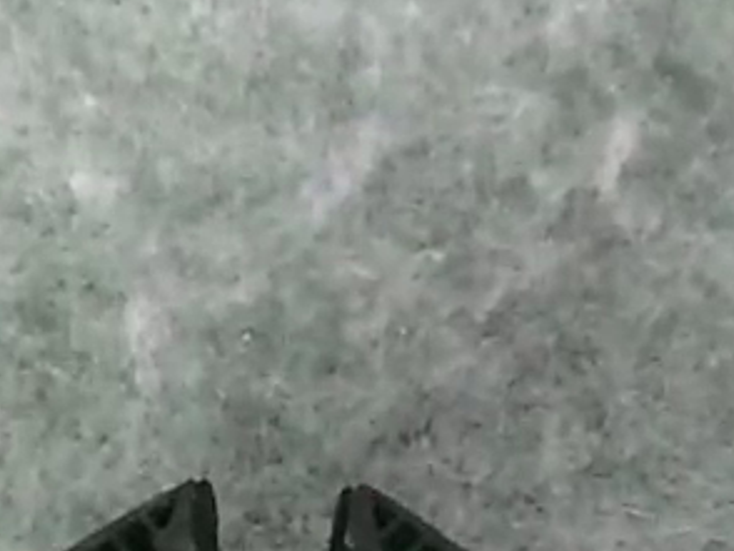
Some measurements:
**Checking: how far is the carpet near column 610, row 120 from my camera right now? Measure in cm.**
13.8 cm

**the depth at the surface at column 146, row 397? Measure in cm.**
13.1 cm

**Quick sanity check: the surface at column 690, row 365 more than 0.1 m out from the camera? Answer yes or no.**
yes

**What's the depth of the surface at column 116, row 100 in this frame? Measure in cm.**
12.9 cm

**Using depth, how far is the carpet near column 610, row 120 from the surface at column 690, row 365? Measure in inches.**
1.2 in

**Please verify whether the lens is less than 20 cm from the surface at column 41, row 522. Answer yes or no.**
yes

